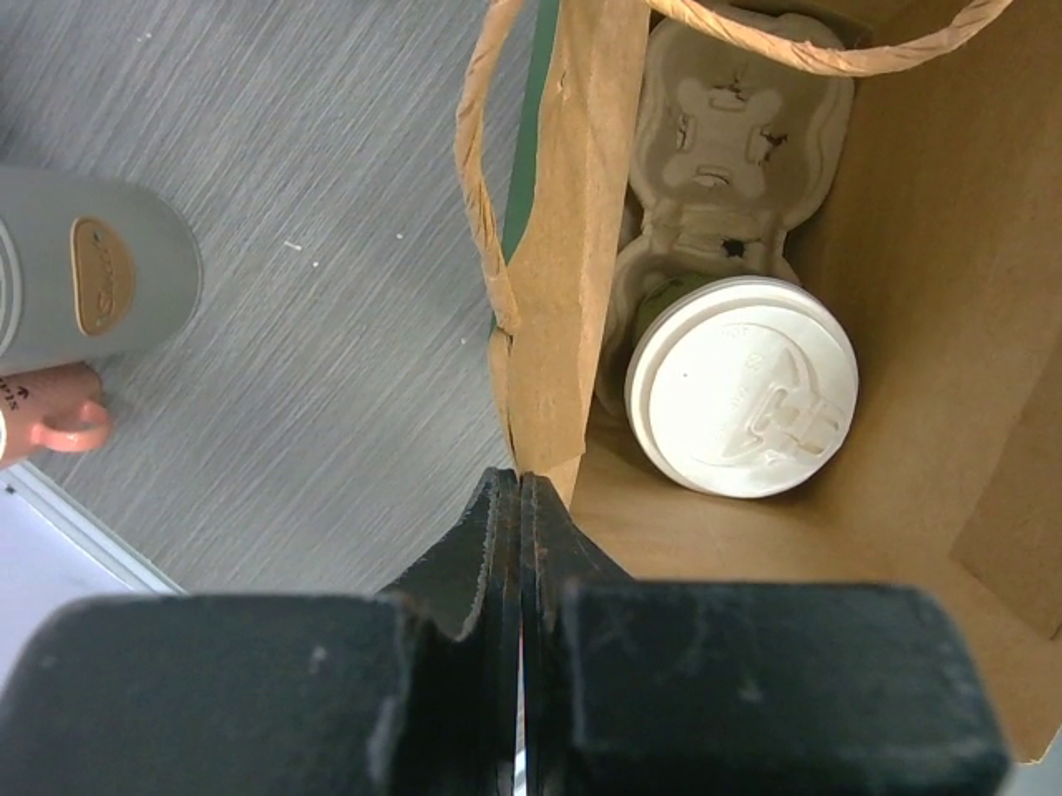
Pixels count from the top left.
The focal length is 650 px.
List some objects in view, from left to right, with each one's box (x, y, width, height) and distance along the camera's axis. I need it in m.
1. pink mug: [0, 363, 113, 105]; 0.381 m
2. gray cylindrical container: [0, 167, 202, 208]; 0.313 m
3. cardboard cup carrier: [455, 0, 607, 760]; 0.225 m
4. cardboard cup carrier: [596, 20, 262, 478]; 0.252 m
5. white lidded coffee cup: [626, 277, 232, 222]; 0.252 m

